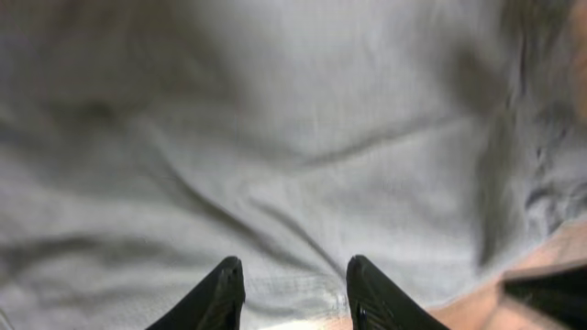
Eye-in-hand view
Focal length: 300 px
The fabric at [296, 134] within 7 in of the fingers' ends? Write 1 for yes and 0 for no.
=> 1
